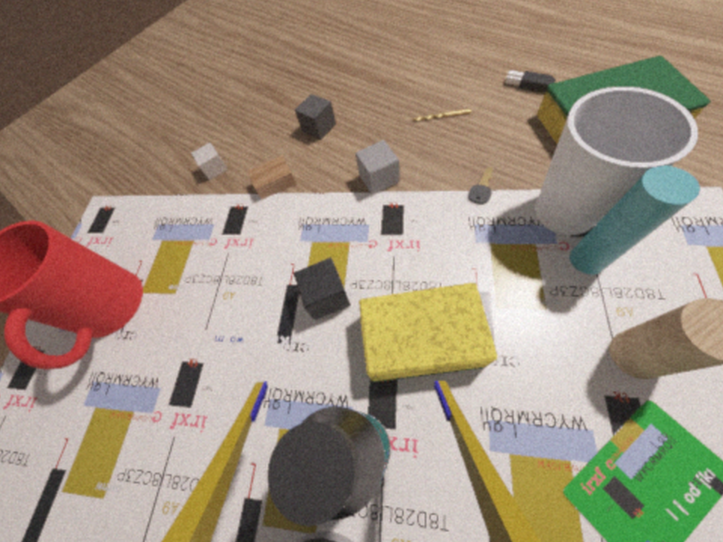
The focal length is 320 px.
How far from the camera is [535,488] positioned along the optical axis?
20.0 cm

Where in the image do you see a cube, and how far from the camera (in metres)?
[378,166], 0.290 metres

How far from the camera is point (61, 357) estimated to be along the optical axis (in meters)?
0.234

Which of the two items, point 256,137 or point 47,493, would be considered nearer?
point 47,493

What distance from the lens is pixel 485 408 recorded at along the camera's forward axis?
8.76 inches

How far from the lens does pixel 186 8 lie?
53.3cm

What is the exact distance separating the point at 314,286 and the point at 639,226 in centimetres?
21.2

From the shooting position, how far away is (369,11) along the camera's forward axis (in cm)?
45.8

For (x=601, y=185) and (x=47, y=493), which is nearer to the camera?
(x=601, y=185)

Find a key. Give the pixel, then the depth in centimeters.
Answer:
(482, 188), 29.8 centimeters

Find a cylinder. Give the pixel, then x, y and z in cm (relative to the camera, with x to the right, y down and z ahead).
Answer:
(681,341), at (16.8, 3.7, 17.2)

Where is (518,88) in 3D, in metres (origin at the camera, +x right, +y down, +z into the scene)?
(0.171, -0.198, 0.353)

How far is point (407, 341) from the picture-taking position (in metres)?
0.216

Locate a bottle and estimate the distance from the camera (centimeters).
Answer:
(329,465), 10.6 centimeters

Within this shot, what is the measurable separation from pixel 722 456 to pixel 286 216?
1.170 ft

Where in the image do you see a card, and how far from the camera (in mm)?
(649, 487), 194 mm

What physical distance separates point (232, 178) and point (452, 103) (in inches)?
10.08

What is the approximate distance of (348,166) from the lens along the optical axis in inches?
13.24

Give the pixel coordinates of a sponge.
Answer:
[425,333]

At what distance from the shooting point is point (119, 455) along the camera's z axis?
237mm

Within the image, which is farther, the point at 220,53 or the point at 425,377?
the point at 220,53

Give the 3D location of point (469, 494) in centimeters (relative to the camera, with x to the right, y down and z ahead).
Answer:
(6.8, 14.2, 20.3)

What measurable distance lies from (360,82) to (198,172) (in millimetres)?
222
